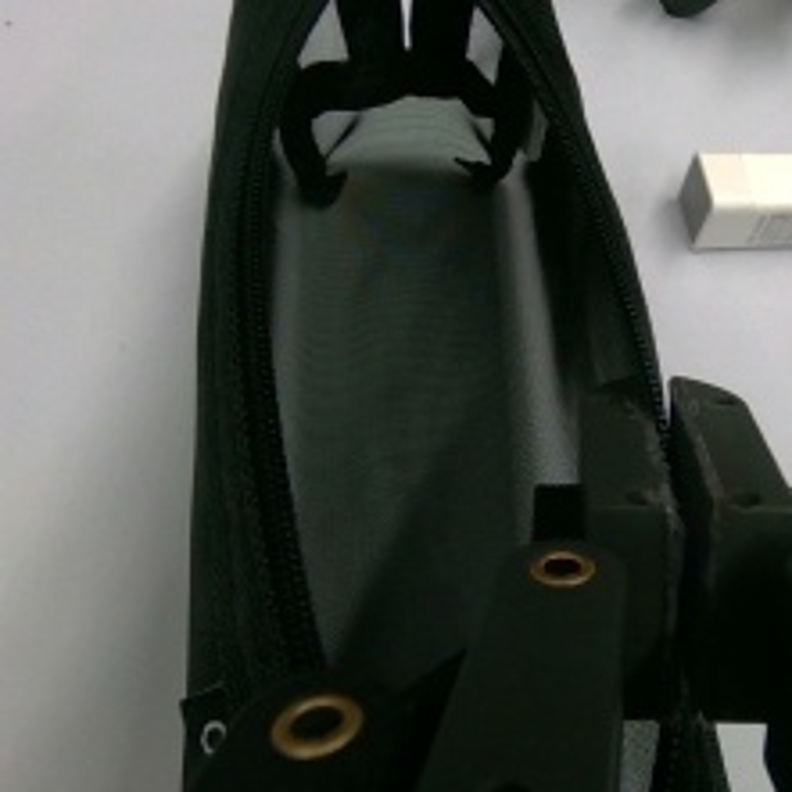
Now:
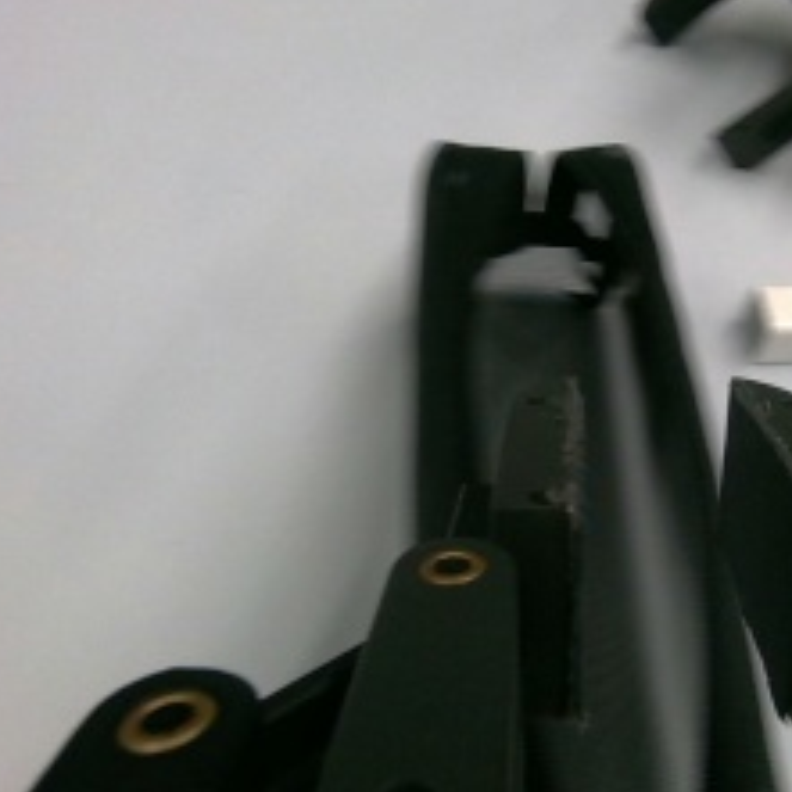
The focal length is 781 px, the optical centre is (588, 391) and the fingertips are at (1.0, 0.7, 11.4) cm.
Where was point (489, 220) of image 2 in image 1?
[353, 57]
